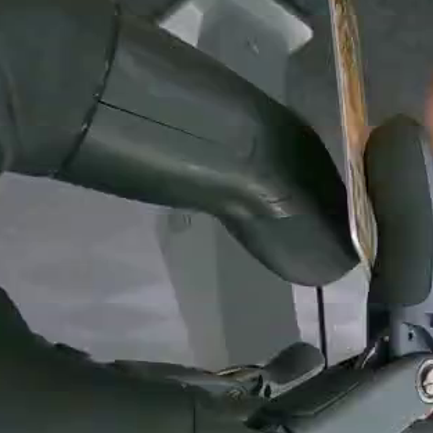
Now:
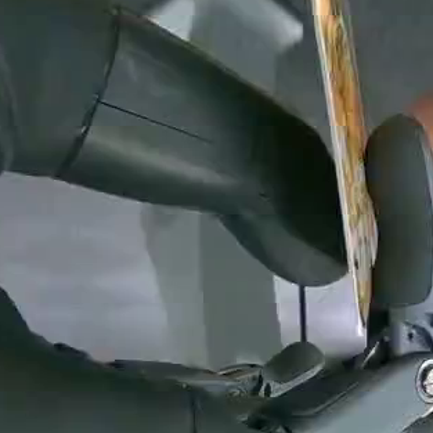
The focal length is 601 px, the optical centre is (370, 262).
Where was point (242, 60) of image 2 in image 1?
[252, 62]
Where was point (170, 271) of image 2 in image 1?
[186, 277]
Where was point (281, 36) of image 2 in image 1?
[290, 37]
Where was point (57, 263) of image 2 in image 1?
[75, 281]
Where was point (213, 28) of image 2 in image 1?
[220, 30]
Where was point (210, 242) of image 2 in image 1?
[223, 248]
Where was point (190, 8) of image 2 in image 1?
[197, 12]
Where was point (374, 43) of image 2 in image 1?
[384, 42]
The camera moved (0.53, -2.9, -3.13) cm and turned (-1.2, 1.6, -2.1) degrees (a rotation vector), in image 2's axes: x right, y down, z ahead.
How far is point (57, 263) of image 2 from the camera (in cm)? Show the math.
Same point in image 1: (75, 281)
Lens distortion: small
With the camera's turn undone = (75, 281) rotated by (1.2, -1.6, 2.1) degrees = (54, 257)
Shift in y = 257 - 263 = -6 px, too small to triangulate
Depth ≈ 281.3 cm
